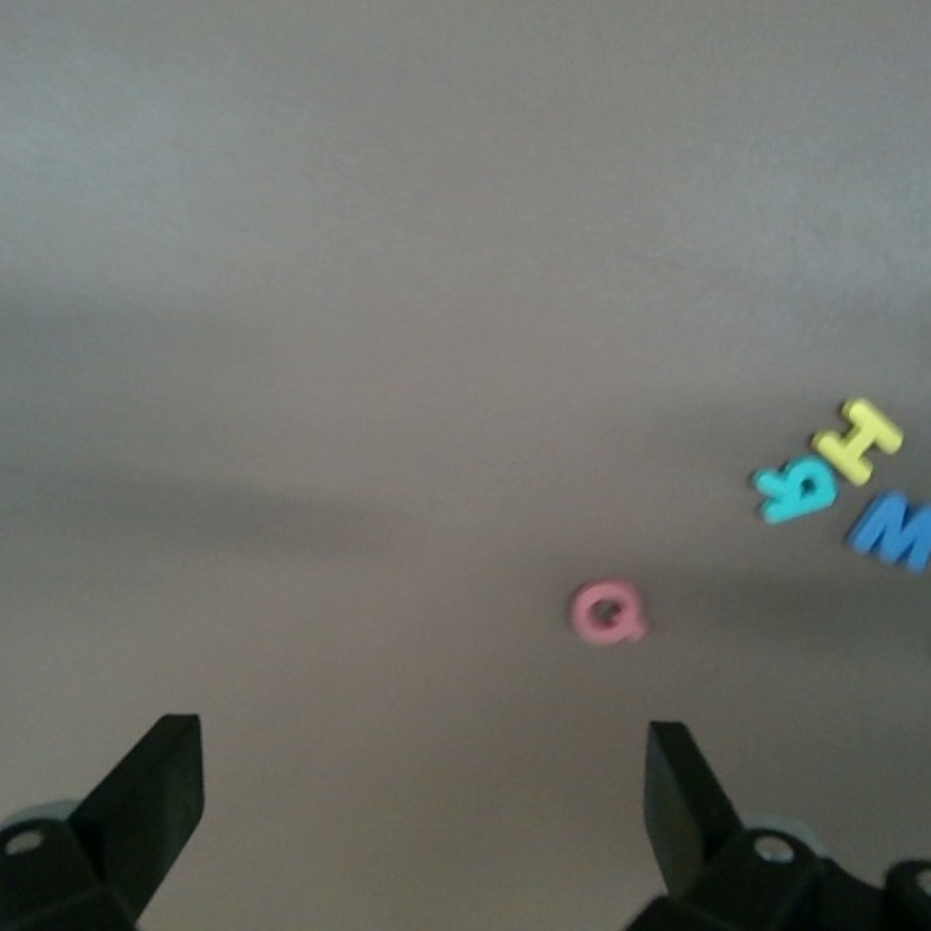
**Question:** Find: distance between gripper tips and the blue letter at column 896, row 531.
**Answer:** 30.1 cm.

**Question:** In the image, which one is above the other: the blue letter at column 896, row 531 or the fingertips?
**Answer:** The blue letter at column 896, row 531.

